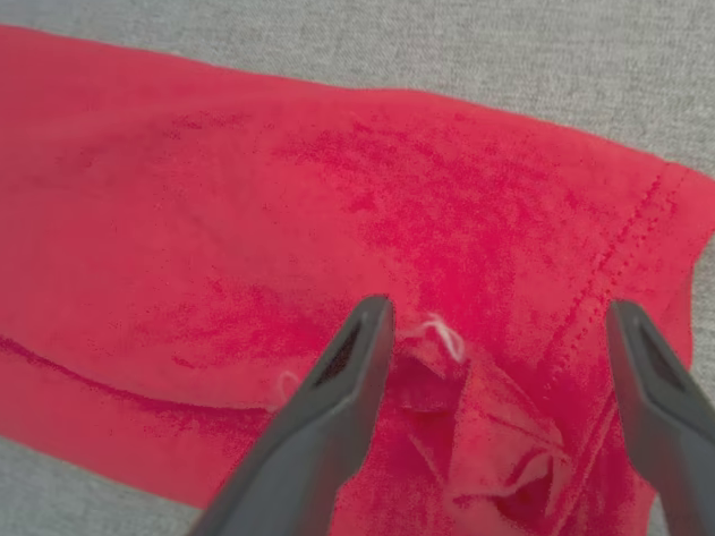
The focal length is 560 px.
[INFO] camera range to the point at (399,526): 140 mm
[INFO] camera range to the point at (273,369): 156 mm
[INFO] camera range to the point at (467,82): 161 mm
[INFO] camera range to the point at (673,433): 70 mm
[INFO] camera range to the point at (212,331): 169 mm
[INFO] camera range to the point at (168,377): 170 mm
[INFO] the point at (564,372) camera distance: 125 mm
